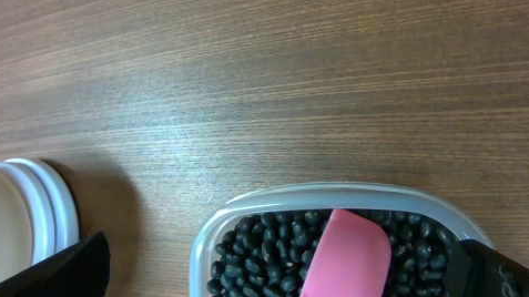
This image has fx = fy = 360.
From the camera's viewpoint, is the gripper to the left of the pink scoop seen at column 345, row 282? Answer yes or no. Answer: Yes
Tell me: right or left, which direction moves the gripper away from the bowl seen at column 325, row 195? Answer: Left
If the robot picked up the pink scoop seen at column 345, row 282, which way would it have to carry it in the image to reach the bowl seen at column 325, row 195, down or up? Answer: Up
